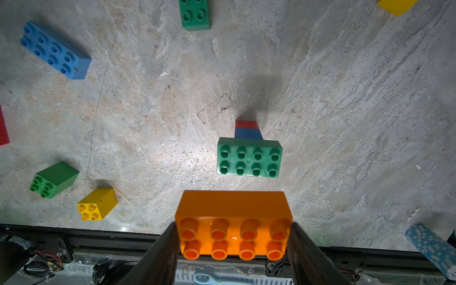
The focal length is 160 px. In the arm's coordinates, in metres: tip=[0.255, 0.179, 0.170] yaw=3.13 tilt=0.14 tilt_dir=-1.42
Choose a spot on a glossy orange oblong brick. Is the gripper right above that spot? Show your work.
Glossy orange oblong brick: pixel (234, 211)
Going straight down, the gripper lands at: (233, 232)
Gap right in the picture ≈ 0.001 m
Gap up in the picture ≈ 0.017 m
Picture right, in the arm's axes = (cos(yaw), sin(yaw)) = (cos(3.13), sin(3.13)) = (-1.000, 0.012)
Picture up, in the arm's axes = (-sin(yaw), cos(yaw)) = (-0.012, -1.000)
Move = gap right × picture right + gap up × picture up = 0.001 × (-1.000, 0.012) + 0.017 × (-0.012, -1.000) = (-0.001, -0.017) m
Target = tip + move = (0.255, 0.179) + (-0.001, -0.017) = (0.254, 0.162) m
Distance to move = √((-0.001)² + (-0.017)²) = 0.017 m
Lined up (within 0.02 m)? 0.017 < 0.02, so yes
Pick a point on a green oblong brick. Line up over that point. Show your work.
Green oblong brick: pixel (249, 158)
Going straight down, the gripper lands at: (233, 232)
Gap right in the picture ≈ 0.015 m
Gap up in the picture ≈ 0.013 m
Picture right, in the arm's axes = (cos(yaw), sin(yaw)) = (cos(3.13), sin(3.13)) = (-1.000, 0.012)
Picture up, in the arm's axes = (-sin(yaw), cos(yaw)) = (-0.012, -1.000)
Move = gap right × picture right + gap up × picture up = 0.015 × (-1.000, 0.012) + 0.013 × (-0.012, -1.000) = (-0.015, -0.013) m
Target = tip + move = (0.255, 0.179) + (-0.015, -0.013) = (0.240, 0.166) m
Distance to move = √((-0.015)² + (-0.013)²) = 0.01985 m
Lined up before moving (within 0.02 m)? 0.01985 < 0.02, so yes
